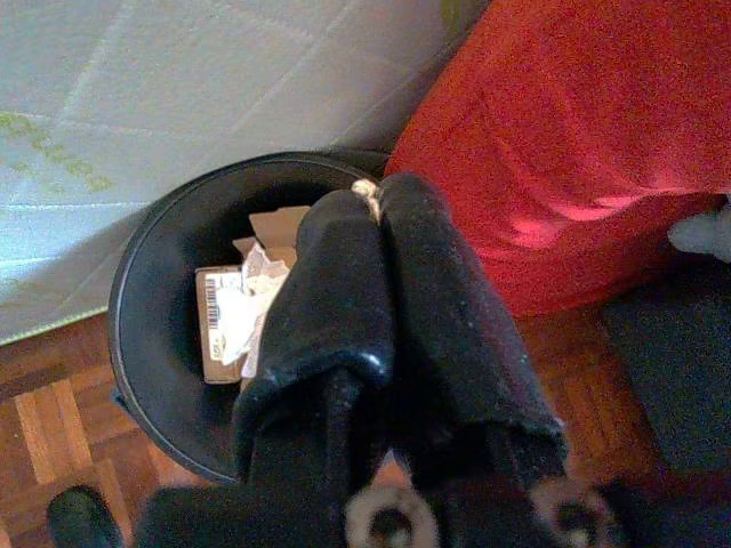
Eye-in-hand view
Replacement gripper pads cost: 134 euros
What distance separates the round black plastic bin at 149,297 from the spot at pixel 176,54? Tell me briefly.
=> Around 27 cm.
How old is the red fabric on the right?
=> I can't tell its age from the photo.
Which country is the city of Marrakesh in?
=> Marrakesh is in Morocco.
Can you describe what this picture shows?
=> A black two-fingered gripper reaches over a round black bin holding torn paper and cardboard, on a wooden parquet floor beside a pale quilted surface and some red fabric.
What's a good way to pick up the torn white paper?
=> Pinch it gently by a loose edge and lift slowly so it doesn't tear further.
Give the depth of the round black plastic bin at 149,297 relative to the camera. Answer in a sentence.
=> The camera is 44 cm from the round black plastic bin at 149,297.
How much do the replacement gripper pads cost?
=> They cost 134 euros.
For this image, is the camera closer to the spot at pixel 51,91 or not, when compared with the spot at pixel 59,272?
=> Yes.
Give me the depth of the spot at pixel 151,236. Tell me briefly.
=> Roughly 41 cm.
